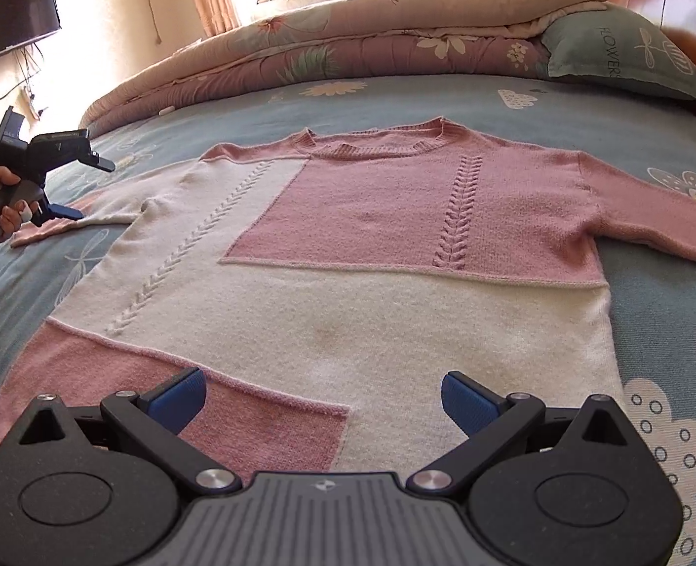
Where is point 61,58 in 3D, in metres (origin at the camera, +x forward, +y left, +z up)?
(1.291, 1.573, 1.279)

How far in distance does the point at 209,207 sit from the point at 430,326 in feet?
0.930

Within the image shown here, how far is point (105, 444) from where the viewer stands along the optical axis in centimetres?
7.3

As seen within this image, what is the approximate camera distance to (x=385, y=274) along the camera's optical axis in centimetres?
24.0

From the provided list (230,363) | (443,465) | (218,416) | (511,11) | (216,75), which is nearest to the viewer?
(443,465)

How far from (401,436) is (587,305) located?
5.35 inches

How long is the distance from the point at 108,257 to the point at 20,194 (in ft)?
0.529

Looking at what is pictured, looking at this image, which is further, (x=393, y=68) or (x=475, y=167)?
(x=393, y=68)

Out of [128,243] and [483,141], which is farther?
[483,141]

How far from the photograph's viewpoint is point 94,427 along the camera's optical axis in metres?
0.072

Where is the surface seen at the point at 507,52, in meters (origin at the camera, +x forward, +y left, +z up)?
(0.684, -0.384, 0.540)

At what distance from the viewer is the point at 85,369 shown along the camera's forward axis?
21.7 centimetres

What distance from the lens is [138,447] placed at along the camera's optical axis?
0.205 feet

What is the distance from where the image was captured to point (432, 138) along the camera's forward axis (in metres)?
0.420

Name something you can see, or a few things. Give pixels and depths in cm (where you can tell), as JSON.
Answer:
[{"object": "rolled floral quilt", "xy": [338, 52], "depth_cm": 80.7}, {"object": "wooden headboard", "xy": [683, 3]}, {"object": "green pillow", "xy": [624, 55]}, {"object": "wall-mounted TV", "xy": [0, 35]}, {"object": "blue bed sheet", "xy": [659, 111]}]

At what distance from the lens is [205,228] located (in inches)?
13.28

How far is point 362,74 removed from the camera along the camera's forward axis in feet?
2.717

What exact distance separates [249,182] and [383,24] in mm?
664
